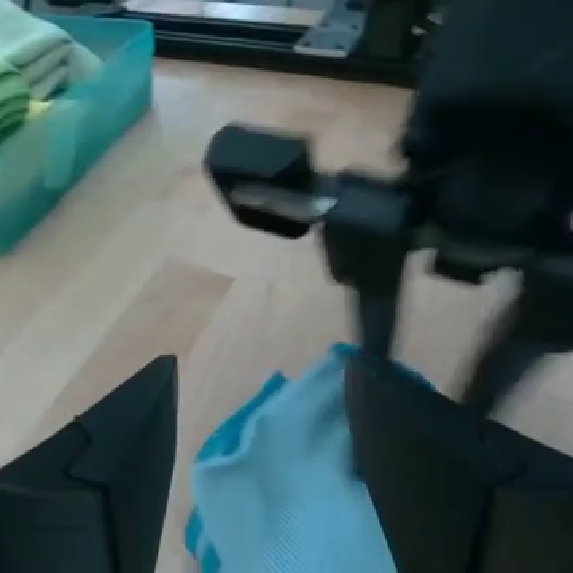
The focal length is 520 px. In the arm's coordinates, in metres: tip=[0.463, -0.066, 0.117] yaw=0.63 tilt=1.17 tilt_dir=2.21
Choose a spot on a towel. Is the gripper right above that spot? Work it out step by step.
Towel: pixel (2, 34)
Spot straight below the gripper: below the image
Gap right in the image: about -0.185 m
Gap up in the image: about 0.375 m
Image right, in the arm's axes = (cos(yaw), sin(yaw)) = (cos(0.63), sin(0.63)) = (0.808, 0.589)
Image up, in the arm's axes = (-sin(yaw), cos(yaw)) = (-0.589, 0.808)
Move = gap right * image right + gap up * image up = -0.185 * (0.808, 0.589) + 0.375 * (-0.589, 0.808) = (-0.370, 0.194) m
Target = tip + move = (0.463, -0.066) + (-0.370, 0.194) = (0.093, 0.128) m
Distance to move = sqrt((-0.370)^2 + 0.194^2) = 0.418 m
Lined up (within 0.02 m)? 0.418 >= 0.02, so no
